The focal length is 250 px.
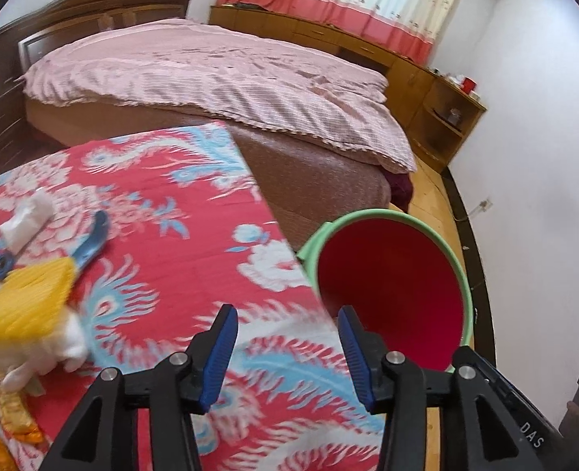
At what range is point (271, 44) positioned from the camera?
1.37 meters

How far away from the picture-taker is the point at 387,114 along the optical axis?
24.38 inches

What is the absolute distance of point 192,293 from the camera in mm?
176

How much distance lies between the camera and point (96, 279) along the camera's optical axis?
15.5cm

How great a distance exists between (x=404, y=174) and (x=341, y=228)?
0.40 metres

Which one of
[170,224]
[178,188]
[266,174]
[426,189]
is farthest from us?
[426,189]

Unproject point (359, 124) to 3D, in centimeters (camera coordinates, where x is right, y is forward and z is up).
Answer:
(17.5, 56.8, 28.0)

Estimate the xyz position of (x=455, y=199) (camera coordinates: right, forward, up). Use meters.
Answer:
(1.278, 1.610, 0.290)

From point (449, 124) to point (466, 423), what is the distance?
7.990 feet

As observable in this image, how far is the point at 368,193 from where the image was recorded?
600 mm

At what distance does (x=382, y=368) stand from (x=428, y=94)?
2642mm

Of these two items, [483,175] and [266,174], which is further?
[483,175]

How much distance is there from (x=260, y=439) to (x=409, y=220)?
321 mm

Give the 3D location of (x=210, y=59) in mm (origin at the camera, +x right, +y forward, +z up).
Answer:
(-339, 844, 763)

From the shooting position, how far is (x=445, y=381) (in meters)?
0.06

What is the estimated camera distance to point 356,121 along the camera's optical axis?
575mm

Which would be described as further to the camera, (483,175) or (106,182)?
(483,175)

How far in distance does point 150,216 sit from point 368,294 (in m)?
0.38

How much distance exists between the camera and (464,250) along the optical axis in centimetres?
129.5

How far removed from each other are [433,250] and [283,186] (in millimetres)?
400

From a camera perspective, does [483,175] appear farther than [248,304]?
Yes

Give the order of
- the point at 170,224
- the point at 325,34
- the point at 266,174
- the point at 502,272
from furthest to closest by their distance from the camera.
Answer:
the point at 325,34 > the point at 502,272 > the point at 266,174 > the point at 170,224

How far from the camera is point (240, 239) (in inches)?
8.71
